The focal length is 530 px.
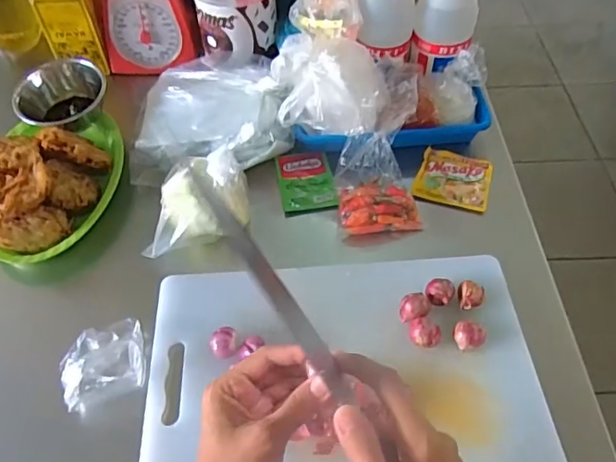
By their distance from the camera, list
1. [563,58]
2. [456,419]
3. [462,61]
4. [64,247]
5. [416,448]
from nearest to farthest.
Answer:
[416,448] → [456,419] → [64,247] → [462,61] → [563,58]

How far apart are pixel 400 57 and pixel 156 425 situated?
492mm

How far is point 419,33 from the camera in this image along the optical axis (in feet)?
2.088

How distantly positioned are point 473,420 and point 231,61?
1.769 feet

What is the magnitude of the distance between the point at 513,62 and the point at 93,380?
234.4 centimetres

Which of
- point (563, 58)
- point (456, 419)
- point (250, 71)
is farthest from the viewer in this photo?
point (563, 58)

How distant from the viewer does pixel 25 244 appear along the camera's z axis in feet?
1.839

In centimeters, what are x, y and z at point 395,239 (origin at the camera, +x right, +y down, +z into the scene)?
(9.8, 1.0, 59.0)

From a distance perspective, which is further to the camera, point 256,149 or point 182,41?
point 182,41

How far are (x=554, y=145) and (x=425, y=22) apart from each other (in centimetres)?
162.7

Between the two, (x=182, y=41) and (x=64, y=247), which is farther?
(x=182, y=41)

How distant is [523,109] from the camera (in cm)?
209.1

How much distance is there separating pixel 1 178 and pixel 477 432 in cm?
52.4

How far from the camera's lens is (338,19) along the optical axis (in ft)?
1.984

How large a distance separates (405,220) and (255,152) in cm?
19.2

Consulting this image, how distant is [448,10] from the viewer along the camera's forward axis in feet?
1.996

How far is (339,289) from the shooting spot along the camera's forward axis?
1.759ft

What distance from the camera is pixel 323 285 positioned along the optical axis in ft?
1.769

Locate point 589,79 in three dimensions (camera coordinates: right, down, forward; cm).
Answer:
(112.8, -60.6, 210.4)

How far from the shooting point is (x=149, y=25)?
0.736 m

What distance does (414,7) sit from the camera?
2.066ft

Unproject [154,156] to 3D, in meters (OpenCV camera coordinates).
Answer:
(-0.180, -0.088, 0.619)

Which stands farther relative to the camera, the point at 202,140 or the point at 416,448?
the point at 202,140
